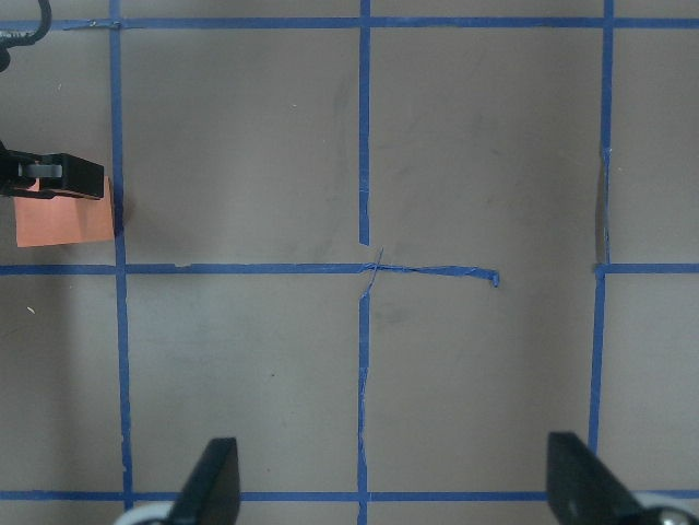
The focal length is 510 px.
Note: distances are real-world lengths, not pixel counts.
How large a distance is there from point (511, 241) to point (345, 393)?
0.743ft

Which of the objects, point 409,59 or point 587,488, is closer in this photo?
point 587,488

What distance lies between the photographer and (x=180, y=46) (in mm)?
487

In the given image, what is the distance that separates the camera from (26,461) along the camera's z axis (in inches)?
20.72

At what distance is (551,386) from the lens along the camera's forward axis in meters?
0.517

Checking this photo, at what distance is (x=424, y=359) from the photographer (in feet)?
1.689

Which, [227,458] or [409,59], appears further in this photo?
[409,59]

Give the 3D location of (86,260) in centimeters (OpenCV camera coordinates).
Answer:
(-26.5, -0.3, 50.7)

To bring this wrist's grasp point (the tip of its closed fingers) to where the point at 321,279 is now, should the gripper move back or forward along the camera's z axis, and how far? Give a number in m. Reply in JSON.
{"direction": "forward", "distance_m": 0.347}

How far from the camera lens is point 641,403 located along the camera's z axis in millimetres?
519

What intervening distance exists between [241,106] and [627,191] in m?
0.387

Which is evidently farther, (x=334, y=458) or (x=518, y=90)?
(x=334, y=458)

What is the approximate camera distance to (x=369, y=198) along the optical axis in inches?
19.69

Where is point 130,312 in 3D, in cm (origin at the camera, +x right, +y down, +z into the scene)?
(-22.3, 4.9, 51.2)

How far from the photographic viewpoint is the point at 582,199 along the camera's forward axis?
500mm

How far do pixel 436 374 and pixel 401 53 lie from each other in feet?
1.046

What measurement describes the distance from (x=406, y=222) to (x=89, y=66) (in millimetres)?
344

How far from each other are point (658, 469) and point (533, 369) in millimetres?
172

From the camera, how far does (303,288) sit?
50.9 centimetres

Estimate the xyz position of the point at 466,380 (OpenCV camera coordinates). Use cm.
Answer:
(11.8, 11.8, 51.7)

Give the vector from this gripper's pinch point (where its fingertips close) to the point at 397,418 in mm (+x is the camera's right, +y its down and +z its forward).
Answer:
(35, 100, 360)

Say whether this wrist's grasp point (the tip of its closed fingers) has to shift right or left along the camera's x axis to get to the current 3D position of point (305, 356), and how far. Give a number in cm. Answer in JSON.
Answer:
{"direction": "left", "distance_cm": 5.9}

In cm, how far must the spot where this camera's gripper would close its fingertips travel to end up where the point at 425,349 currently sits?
36.0

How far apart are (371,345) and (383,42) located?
296 mm

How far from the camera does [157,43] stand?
19.16 inches
